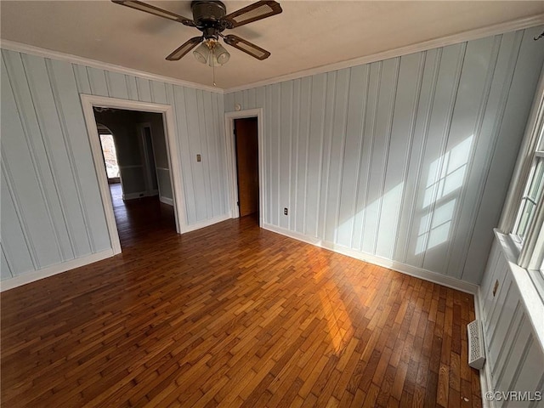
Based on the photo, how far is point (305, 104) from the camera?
9.88ft

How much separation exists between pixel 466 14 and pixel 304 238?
2857 millimetres

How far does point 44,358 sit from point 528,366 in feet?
9.61

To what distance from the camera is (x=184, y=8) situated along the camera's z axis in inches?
61.4

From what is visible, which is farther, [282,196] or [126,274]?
[282,196]

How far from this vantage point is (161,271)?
2.68 m

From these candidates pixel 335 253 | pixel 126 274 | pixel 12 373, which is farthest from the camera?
pixel 335 253

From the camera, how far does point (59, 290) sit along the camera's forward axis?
2.35 metres

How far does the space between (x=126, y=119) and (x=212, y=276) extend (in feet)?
18.1

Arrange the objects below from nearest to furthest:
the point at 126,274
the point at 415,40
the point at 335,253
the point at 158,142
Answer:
the point at 415,40 < the point at 126,274 < the point at 335,253 < the point at 158,142

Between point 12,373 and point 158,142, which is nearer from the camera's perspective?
point 12,373

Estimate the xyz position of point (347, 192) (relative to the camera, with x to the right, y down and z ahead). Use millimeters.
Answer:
(989, -151, 2885)

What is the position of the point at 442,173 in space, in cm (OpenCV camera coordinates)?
(172, -30, 222)

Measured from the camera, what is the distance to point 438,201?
7.50ft

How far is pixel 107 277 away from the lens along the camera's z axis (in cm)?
256

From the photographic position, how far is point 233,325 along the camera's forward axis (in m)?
1.87

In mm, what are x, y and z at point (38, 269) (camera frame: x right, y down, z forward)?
(-2655, 740, 2496)

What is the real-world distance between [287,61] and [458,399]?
3.27 metres

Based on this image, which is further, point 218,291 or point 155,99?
point 155,99

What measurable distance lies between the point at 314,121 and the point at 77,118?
2.87m

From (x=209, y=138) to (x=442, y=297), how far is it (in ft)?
12.9

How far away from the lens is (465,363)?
1554 mm

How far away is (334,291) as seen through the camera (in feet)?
7.57
